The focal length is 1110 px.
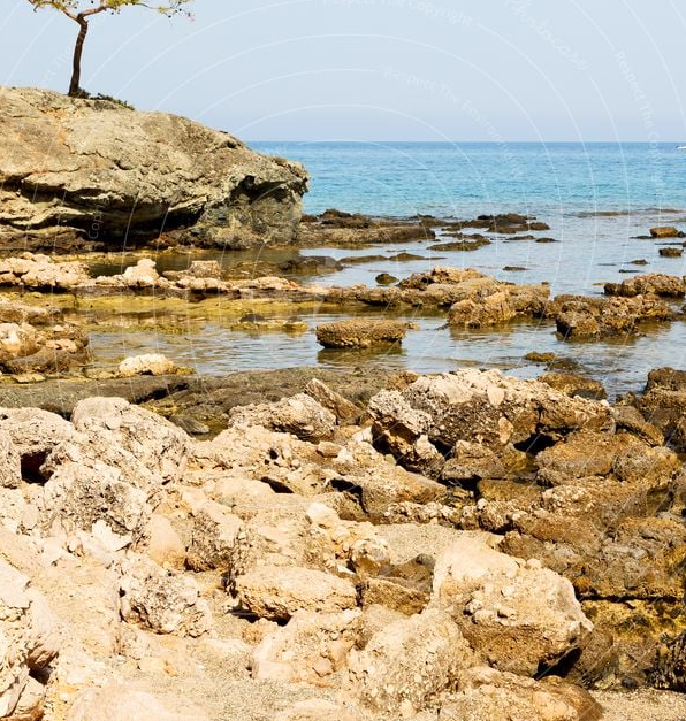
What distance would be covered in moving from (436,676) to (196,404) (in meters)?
11.5

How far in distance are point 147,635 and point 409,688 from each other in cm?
230

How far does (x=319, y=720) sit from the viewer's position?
7.57 metres

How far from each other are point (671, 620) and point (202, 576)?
4773mm

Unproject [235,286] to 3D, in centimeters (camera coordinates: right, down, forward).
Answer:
(-330, -226, 3392)

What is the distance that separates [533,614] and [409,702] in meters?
1.69

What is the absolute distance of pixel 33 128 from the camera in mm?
40841

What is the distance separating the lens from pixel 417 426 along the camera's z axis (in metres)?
16.5

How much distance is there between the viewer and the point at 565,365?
24860 millimetres

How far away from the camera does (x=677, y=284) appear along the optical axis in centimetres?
3552

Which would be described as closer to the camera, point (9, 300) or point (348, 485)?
point (348, 485)

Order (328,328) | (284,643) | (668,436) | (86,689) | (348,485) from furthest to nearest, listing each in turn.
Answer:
1. (328,328)
2. (668,436)
3. (348,485)
4. (284,643)
5. (86,689)

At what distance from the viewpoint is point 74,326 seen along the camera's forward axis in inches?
1050

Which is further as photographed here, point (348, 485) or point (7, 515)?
point (348, 485)

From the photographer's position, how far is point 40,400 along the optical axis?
1879 cm

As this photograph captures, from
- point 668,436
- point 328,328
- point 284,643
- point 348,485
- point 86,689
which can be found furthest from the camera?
point 328,328

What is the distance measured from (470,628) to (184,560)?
333 centimetres

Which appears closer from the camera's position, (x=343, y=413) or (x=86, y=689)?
(x=86, y=689)

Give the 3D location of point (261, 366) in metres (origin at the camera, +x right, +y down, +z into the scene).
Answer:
(-1.75, 0.12, 23.92)

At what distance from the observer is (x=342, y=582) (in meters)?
10.5

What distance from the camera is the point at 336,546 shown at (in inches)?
473

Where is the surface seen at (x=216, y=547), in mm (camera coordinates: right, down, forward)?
(-1310, 1947, 11592)

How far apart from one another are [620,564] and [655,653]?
140 cm
